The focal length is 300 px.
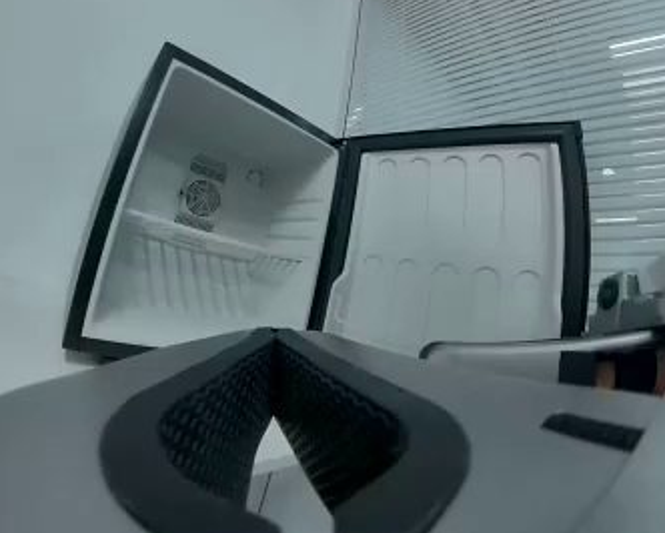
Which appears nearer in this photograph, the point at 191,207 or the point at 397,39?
the point at 191,207

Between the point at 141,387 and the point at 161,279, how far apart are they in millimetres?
580

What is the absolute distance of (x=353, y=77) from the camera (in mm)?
801

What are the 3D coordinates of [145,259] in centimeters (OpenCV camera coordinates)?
(-36.8, 0.2, 53.6)

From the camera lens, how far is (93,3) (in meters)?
0.43

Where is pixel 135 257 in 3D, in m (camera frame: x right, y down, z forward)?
(-0.381, 0.000, 0.521)

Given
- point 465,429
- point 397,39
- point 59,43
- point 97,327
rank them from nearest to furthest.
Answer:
point 465,429 < point 97,327 < point 59,43 < point 397,39

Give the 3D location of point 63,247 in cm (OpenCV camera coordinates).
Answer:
(-60.5, -0.6, 53.1)

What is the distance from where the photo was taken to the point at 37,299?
1.653 ft

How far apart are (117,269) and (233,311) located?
11.11 inches

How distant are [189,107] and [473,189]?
509mm

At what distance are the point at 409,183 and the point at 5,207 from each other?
851 millimetres

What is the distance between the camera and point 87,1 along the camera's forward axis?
1.366 feet

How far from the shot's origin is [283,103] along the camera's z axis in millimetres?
922

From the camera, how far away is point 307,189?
2.086 ft

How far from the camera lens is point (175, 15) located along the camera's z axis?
600 mm

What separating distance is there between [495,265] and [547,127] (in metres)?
0.24

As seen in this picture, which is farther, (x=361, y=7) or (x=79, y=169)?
(x=361, y=7)

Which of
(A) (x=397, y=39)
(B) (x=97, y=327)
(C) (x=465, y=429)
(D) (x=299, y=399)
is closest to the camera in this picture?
(C) (x=465, y=429)

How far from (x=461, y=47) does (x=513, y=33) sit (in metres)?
0.13

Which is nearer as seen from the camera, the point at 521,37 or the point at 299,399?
the point at 299,399

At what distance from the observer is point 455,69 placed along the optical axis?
606 mm

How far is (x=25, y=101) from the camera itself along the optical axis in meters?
0.39
